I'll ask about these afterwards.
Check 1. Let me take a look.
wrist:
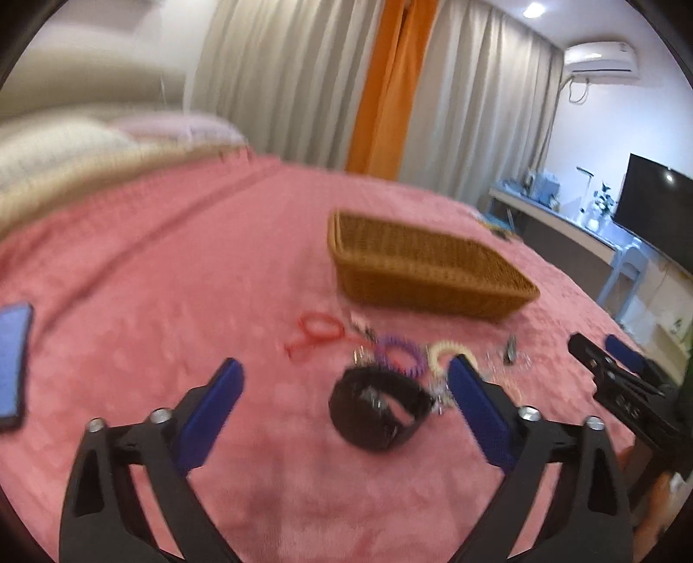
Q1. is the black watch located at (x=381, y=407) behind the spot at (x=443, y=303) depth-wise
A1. No

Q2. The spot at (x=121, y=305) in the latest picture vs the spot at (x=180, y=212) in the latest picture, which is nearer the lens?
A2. spot at (x=121, y=305) in the latest picture

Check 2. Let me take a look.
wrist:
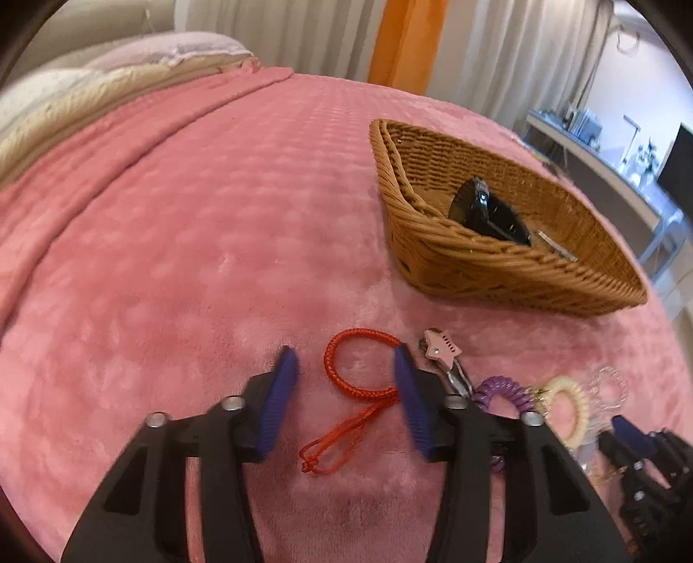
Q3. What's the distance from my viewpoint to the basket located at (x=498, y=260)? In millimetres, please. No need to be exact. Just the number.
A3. 99

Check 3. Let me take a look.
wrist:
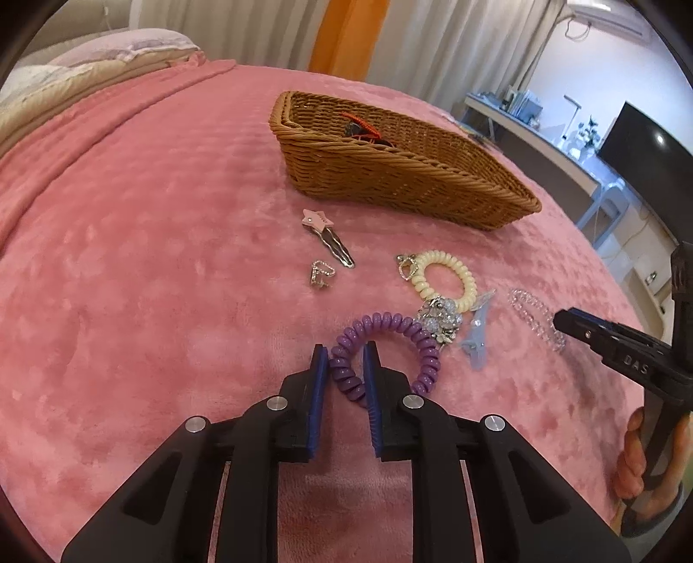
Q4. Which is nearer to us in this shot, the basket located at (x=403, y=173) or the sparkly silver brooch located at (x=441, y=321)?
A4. sparkly silver brooch

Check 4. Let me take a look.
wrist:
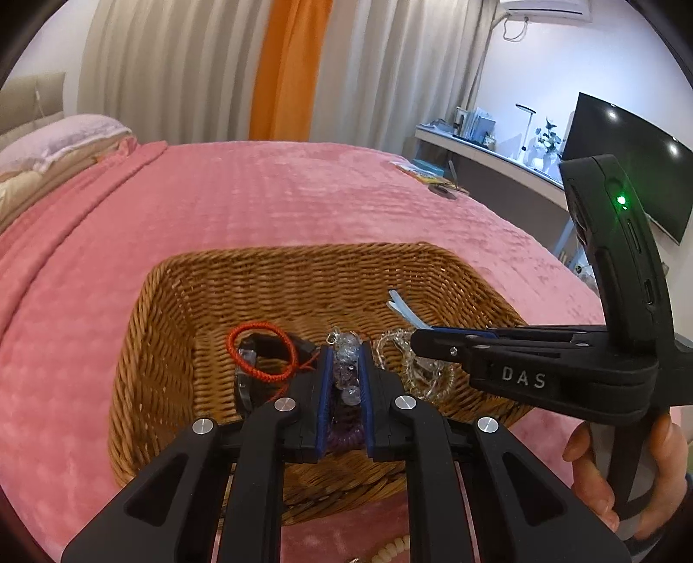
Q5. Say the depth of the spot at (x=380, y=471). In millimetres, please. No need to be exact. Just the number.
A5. 93

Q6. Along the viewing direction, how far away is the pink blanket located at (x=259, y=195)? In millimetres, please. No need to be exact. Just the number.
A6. 473

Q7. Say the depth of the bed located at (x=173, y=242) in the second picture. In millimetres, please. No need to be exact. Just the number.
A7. 151

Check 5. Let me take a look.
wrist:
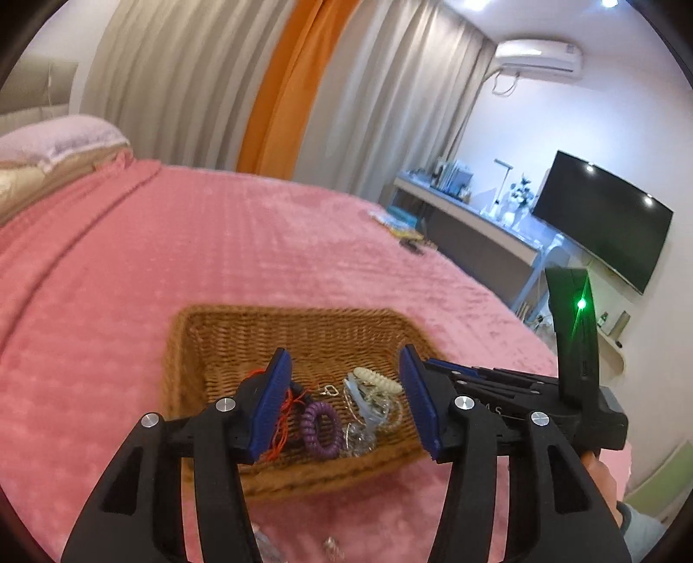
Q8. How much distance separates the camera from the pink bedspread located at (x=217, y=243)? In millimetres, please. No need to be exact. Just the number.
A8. 486

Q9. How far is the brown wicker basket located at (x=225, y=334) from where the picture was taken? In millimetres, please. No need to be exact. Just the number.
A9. 255

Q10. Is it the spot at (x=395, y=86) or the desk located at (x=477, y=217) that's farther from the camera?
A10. spot at (x=395, y=86)

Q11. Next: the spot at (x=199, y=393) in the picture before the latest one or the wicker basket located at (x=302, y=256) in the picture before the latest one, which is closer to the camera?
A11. spot at (x=199, y=393) in the picture before the latest one

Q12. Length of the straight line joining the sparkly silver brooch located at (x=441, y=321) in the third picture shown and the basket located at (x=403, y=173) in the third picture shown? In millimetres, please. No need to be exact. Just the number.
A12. 115

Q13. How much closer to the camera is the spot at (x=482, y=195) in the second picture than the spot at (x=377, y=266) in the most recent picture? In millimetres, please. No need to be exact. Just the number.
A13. 478

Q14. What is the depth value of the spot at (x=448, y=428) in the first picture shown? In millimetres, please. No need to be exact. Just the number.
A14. 174

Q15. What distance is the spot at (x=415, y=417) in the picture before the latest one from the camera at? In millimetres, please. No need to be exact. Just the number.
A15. 69

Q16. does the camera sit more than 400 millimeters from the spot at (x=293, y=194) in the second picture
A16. No

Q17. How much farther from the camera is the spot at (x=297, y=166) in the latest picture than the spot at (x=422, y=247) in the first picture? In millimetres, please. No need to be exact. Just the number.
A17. 1376

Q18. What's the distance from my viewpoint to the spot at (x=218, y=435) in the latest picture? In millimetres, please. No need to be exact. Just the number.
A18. 64

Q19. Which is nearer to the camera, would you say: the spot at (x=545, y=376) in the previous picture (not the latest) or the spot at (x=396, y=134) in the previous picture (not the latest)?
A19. spot at (x=545, y=376) in the previous picture (not the latest)

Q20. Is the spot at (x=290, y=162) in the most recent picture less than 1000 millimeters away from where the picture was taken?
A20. No

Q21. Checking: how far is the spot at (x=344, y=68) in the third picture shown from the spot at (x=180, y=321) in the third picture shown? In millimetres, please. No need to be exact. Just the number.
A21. 2014

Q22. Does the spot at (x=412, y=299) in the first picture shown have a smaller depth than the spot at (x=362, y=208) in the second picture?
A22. No

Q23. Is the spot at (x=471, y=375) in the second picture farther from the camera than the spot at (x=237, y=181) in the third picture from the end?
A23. No

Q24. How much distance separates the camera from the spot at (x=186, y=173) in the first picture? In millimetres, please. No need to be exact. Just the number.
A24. 670

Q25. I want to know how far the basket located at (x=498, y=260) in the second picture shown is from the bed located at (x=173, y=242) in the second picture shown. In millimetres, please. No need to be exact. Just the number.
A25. 189

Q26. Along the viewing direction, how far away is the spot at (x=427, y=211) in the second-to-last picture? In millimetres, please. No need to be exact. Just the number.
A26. 562

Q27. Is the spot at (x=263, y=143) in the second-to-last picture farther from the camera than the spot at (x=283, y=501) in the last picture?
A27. Yes

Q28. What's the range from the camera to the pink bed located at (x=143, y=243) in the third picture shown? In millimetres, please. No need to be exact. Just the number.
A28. 135

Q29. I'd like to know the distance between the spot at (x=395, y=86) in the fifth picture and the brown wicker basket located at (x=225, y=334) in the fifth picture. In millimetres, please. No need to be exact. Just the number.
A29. 2206

